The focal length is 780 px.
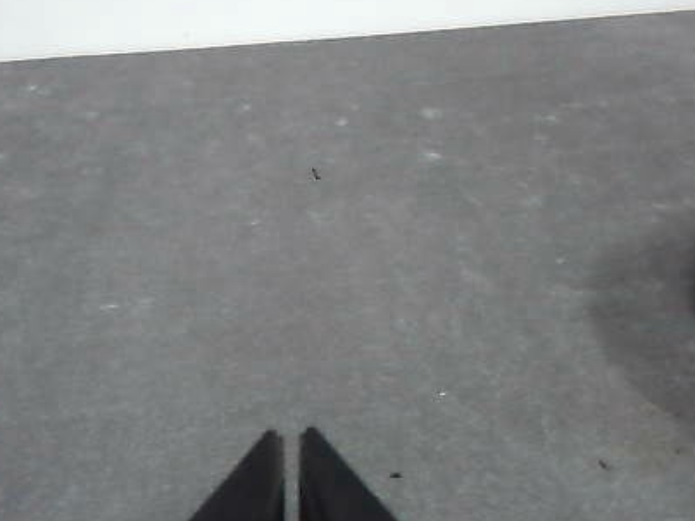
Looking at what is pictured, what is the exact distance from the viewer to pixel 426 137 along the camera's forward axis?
52.6 centimetres

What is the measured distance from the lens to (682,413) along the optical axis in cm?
30.4

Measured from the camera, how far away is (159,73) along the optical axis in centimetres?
64.9

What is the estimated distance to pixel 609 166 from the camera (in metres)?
0.483

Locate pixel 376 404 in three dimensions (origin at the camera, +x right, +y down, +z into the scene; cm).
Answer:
(1.1, 5.7, 30.8)

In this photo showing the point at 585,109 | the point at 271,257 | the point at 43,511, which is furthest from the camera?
the point at 585,109

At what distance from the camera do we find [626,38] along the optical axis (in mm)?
692

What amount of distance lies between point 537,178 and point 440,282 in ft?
0.423

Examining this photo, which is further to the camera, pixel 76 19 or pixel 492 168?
pixel 76 19

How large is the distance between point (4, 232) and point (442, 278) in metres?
0.243

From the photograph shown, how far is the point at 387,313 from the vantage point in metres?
0.359

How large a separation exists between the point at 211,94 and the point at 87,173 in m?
0.151

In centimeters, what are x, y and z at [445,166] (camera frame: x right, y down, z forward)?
(6.0, -5.8, 48.9)

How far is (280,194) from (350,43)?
0.951 ft

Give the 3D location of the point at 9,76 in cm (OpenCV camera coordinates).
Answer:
(-28.7, -15.6, 65.1)

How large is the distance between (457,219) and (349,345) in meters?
0.125

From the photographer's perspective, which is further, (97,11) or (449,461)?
(97,11)

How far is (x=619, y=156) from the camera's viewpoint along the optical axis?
1.631 ft

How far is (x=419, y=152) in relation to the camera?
0.507 m

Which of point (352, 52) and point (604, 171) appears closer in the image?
point (604, 171)

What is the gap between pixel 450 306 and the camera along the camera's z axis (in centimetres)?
36.4

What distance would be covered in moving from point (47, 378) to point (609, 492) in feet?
0.727

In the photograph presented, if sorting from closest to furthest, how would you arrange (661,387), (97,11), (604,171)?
1. (661,387)
2. (604,171)
3. (97,11)
